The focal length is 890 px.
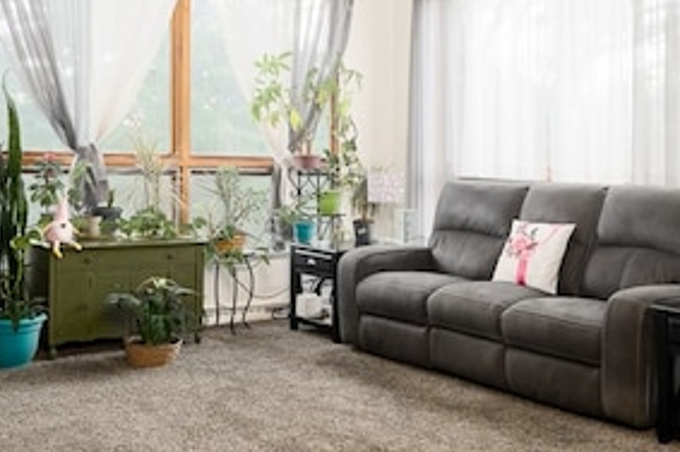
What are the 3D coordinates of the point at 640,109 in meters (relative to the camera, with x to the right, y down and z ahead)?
(1.63, -0.63, 4.71)

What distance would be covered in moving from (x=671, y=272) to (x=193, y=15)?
362 centimetres

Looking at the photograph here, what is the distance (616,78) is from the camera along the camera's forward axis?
492 centimetres

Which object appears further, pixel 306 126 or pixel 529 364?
pixel 306 126

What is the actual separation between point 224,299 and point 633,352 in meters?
3.31

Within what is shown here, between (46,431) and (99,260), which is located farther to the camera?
(99,260)

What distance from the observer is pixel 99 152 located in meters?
5.64

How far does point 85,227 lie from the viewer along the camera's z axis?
5341mm

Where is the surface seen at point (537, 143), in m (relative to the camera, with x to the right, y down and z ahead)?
(1.23, -0.51, 5.45)

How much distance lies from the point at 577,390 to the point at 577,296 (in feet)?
2.32

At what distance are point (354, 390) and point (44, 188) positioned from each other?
2134mm

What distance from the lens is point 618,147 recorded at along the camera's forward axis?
4.93 m

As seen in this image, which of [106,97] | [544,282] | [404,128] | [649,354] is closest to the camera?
[649,354]

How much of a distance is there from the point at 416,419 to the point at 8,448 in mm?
1604

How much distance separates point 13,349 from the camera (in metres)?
4.91

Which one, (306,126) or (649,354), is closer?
(649,354)

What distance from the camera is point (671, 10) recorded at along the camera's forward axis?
4541mm

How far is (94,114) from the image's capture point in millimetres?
5581

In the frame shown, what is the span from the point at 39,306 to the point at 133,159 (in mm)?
1143

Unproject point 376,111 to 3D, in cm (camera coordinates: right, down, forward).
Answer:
(29, -86, 679)

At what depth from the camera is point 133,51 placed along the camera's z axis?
5.72m

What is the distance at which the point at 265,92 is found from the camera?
6.15m

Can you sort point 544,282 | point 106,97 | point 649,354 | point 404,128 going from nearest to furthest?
point 649,354
point 544,282
point 106,97
point 404,128
